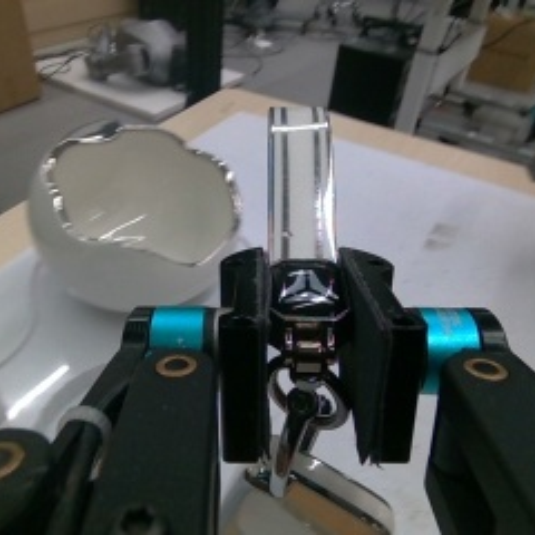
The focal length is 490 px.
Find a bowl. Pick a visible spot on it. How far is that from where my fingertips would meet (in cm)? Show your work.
Where the fingertips would meet: at (295, 299), depth ≈ 11.4 cm
Bowl: at (134, 201), depth ≈ 35.7 cm
Ahead = object depth − fingertip depth = 35.7 − 11.4 = 24.3 cm
Right of the fingertips ≈ -9.8 cm
Down from the fingertips ≈ -5.6 cm
Distance = √(ahead² + right² + down²) = √(24.3² + (-9.8)² + (-5.6)²) = 26.8 cm
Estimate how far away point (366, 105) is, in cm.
214.1
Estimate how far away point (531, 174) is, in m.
0.607
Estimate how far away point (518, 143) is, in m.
2.230
